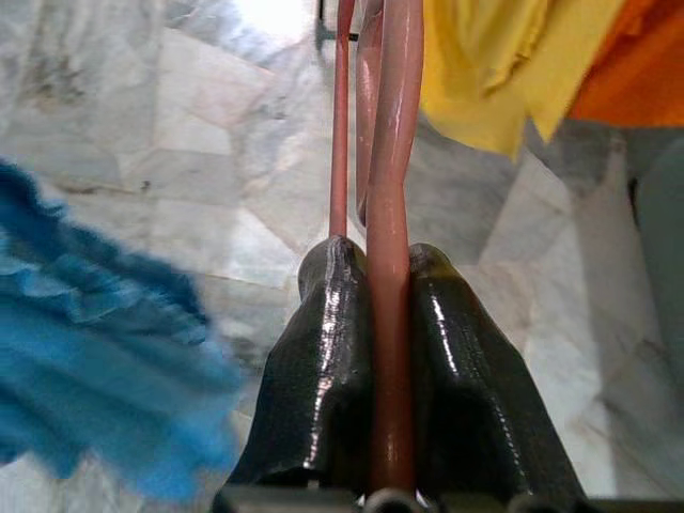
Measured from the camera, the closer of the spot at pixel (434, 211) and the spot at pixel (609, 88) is the spot at pixel (609, 88).
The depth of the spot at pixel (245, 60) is 39.9 inches.
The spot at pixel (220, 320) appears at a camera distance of 29.7 inches.
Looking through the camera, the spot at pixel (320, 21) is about 39.6 inches away.
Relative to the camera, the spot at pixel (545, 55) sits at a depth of 20.3 inches.
